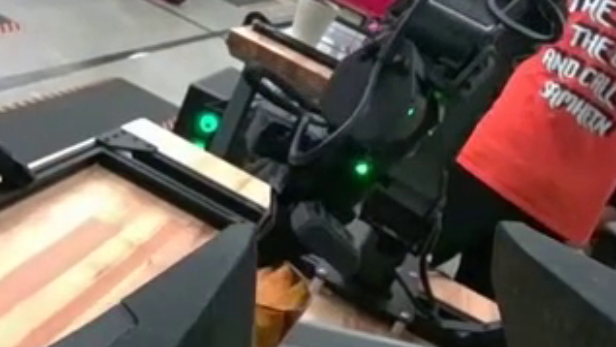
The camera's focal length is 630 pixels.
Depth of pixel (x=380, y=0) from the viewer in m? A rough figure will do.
2.2
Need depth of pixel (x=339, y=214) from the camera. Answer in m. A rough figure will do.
0.5
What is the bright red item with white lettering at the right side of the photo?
It is a shirt worn by a person.
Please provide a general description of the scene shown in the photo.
The photo shows a tilted view of a workspace with black robotic equipment mounted among wooden surfaces. Small green lights glow on the machinery, and a person in printed clothing stands at the right. Dark gripper jaws are visible in the foreground.
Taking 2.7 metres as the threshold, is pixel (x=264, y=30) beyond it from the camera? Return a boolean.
False
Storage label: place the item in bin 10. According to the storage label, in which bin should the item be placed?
The item should be placed in bin 10.
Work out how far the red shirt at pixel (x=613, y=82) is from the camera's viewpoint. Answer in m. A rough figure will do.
1.2
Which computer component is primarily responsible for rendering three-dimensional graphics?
The graphics processing unit (GPU).
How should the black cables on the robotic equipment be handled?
Gently, without pulling or snagging them.
